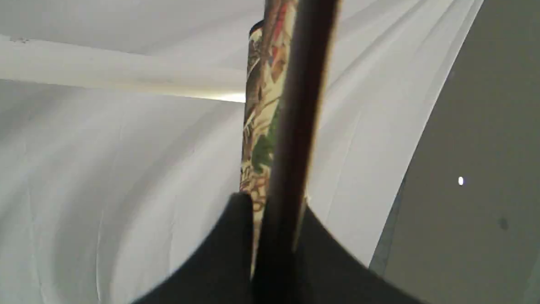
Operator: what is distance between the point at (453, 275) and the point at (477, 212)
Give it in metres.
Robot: 0.55 m
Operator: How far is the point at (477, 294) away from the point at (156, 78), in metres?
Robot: 3.63 m
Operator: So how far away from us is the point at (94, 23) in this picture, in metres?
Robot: 1.06 m
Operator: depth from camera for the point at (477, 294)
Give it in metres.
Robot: 3.31 m
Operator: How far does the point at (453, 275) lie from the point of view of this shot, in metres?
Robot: 3.34 m
